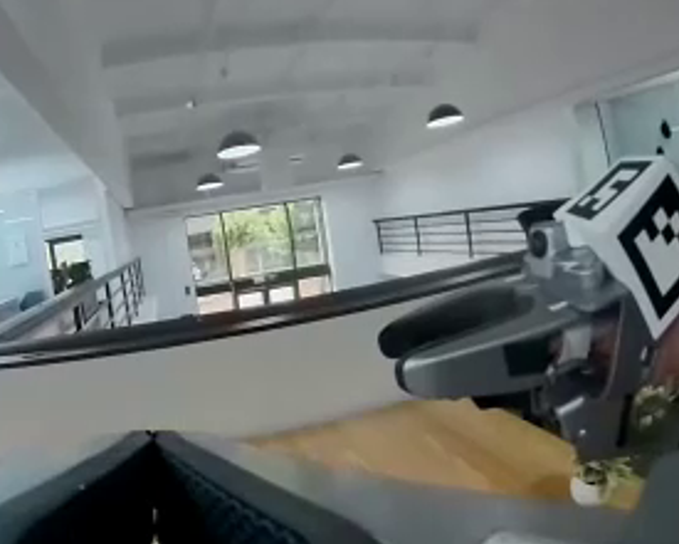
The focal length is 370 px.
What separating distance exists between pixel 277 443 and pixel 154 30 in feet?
14.593

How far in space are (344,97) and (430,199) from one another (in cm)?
257.5

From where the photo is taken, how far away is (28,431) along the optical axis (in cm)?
59.0

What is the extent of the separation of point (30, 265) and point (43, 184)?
127.0 cm

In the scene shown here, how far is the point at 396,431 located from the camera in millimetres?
846

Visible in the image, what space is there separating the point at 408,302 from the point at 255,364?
1.341ft

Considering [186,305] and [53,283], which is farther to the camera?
[186,305]

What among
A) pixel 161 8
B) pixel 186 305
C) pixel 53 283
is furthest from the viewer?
pixel 186 305

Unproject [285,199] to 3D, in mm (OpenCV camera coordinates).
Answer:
(-1022, -1458, 7506)

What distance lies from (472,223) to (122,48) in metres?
6.442

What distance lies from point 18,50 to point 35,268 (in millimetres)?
4281

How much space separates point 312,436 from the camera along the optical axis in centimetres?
83.6

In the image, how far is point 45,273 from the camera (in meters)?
4.089

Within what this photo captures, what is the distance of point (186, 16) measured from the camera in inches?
133.26

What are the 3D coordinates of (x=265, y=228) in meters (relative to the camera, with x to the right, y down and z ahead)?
(-1.413, -0.859, 7.388)

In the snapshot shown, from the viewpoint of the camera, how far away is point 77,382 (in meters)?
0.638

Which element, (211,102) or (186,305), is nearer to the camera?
(211,102)

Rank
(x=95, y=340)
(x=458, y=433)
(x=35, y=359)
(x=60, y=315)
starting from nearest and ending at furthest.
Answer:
(x=35, y=359)
(x=95, y=340)
(x=458, y=433)
(x=60, y=315)

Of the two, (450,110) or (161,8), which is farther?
(450,110)

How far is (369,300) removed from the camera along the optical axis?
37.55 inches

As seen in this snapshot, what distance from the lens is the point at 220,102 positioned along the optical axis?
5.457 meters

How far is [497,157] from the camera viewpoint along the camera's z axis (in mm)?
6669

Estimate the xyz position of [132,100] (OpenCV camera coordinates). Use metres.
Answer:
(-2.863, -2.639, 4.615)
